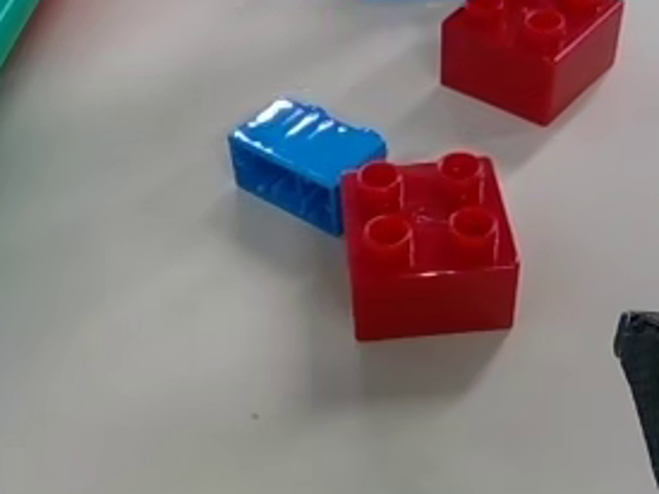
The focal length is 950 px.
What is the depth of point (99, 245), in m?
0.227
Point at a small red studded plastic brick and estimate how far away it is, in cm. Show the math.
Location: (434, 264)
Edges: (423, 165), (440, 332)
Size in the image = √((440 - 423)² + (332 - 165)²) = 168 px
Actual size ≈ 3.5 cm
Depth = focal length · actual size / size in the image = 950 · 3.5 / 168 = 19.8 cm
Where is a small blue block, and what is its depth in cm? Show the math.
Location: (291, 154)
Edges: (276, 204), (325, 110)
Size in the image = √((325 - 276)² + (204 - 110)²) = 106 px
Actual size ≈ 2.5 cm
Depth = focal length · actual size / size in the image = 950 · 2.5 / 106 = 22.4 cm
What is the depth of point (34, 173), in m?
0.250
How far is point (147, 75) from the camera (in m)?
0.272
